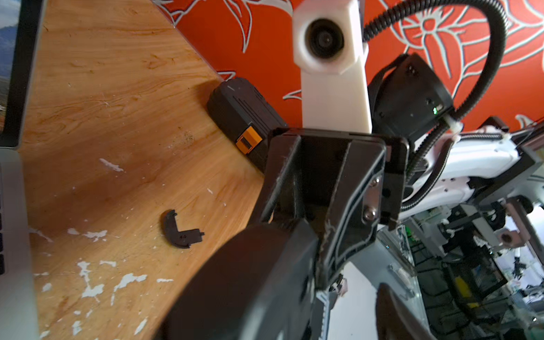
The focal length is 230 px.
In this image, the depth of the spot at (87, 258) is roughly 27.0 cm.
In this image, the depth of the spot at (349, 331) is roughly 46.4 cm.
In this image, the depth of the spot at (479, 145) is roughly 29.9 cm.
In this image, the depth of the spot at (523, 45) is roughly 45.1 cm.
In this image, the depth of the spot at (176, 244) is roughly 33.4 cm.
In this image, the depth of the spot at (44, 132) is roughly 30.6 cm.
